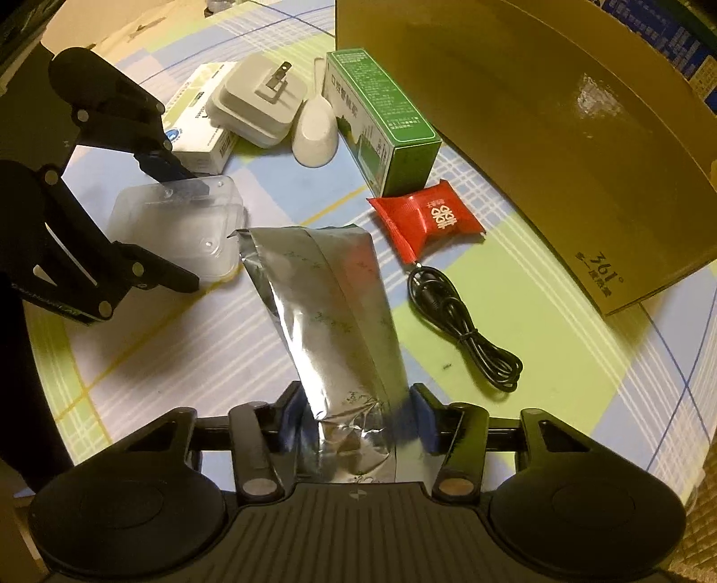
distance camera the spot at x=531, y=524 Around 0.043 m.
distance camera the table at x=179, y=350 Around 0.171 m.
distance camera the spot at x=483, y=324 Around 0.188 m.
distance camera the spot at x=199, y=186 Around 0.171 m.
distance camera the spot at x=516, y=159 Around 0.185 m.
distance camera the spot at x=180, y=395 Around 0.163 m.
